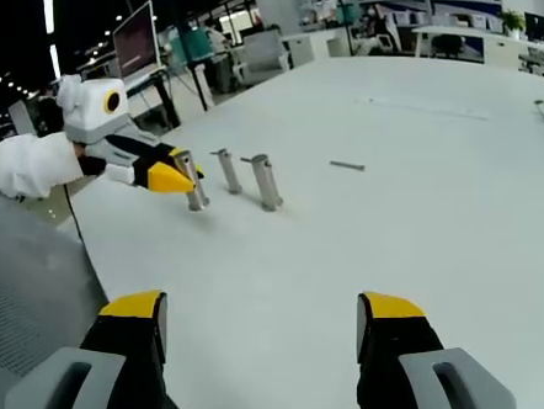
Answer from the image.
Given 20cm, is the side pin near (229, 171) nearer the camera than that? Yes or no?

No.

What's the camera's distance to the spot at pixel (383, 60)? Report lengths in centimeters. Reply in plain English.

The depth is 83.5cm.

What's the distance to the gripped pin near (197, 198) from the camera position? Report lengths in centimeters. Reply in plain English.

Somewhere near 27.4cm.

